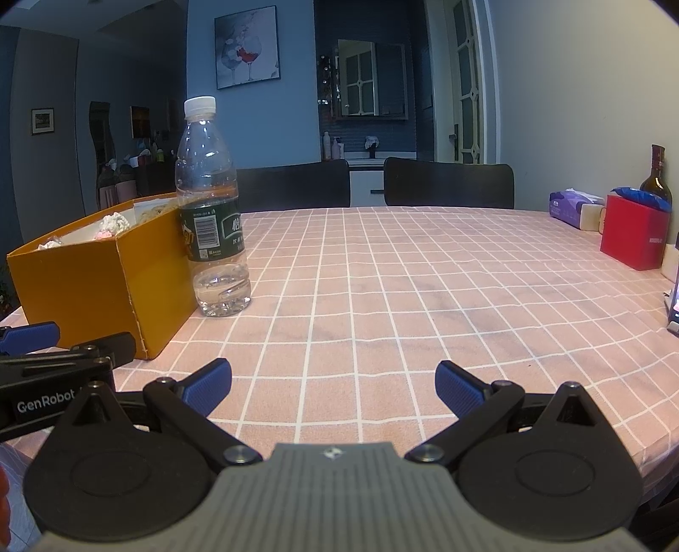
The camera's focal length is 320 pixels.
how far apart the surface at <530, 255> and the tabletop near <425, 275>
Report lengths in millimeters. Number only. Answer: 205
dist the surface at <206, 29> to the surface at <336, 139> (millimeters)? Number only. Answer: 1223
Tell me the distance between the camera and the surface at <82, 302>. Report lengths in millimeters. Number only. Answer: 196
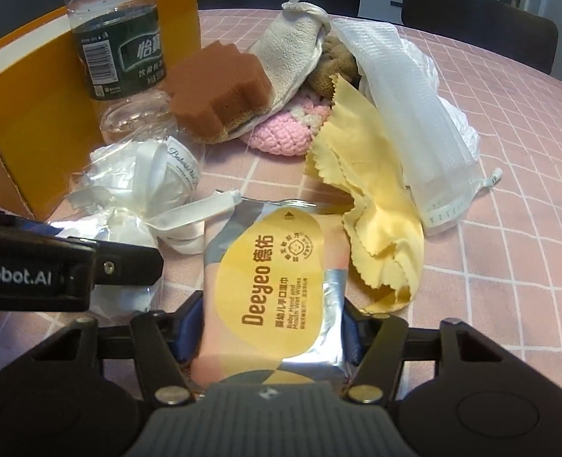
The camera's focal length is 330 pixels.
how far apart the beige cloth mitt near <293, 44> and the yellow cloth near <367, 181>
Report lengths in millimeters. Number only. Answer: 126
dist the brown sponge near <218, 93> to the Deeyeo wet wipes pack near <275, 286> (millimeters)? Number only. Answer: 156
Tell me the distance between the camera and the Deeyeo wet wipes pack near <275, 286>. Report lengths in millimeters. Number only. Answer: 115
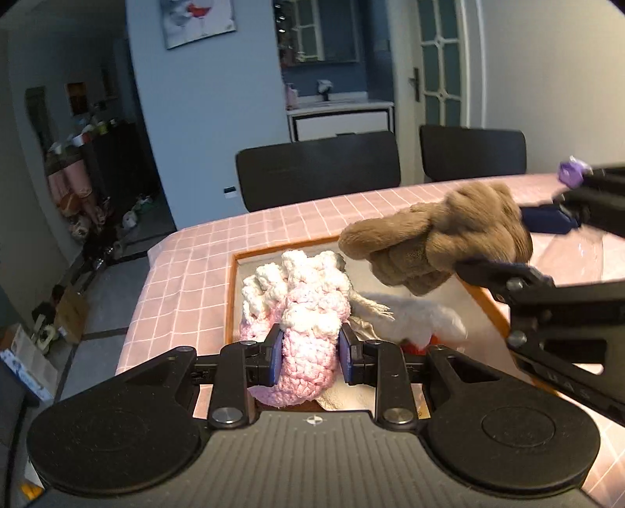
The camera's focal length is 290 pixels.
how far apart the pink checked cloth near <187, 265> and the surface at <171, 63>
Report lengths in millimeters. Number only. Answer: 1413
dist the surface at <320, 20> to the surface at <347, 117> (millimeters)? Number only. Answer: 847
Tell me the distance between the camera and the pink checked cloth near <187, 265>. Report lengths in millimeters. Number only. Answer: 450
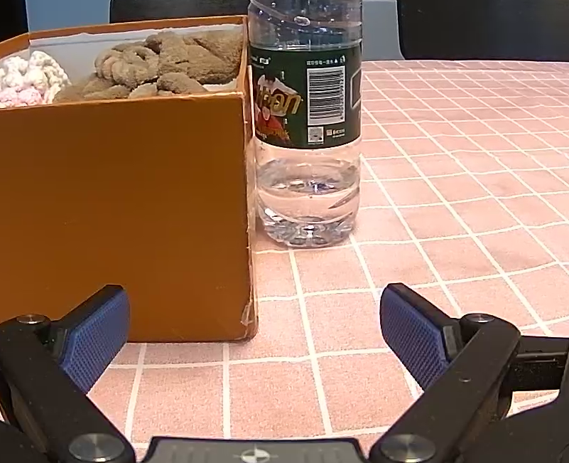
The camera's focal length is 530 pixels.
how far apart the box near <52, 219> and the surface at <11, 151>
Report lengths in millimeters. Number only. Answer: 30
dist the surface at <458, 24> to the surface at <436, 256> (millimeters)? Number only. Answer: 655
Tell me the distance between the camera and the surface at <271, 403>. Report lengths in millimeters. Number only. Answer: 191
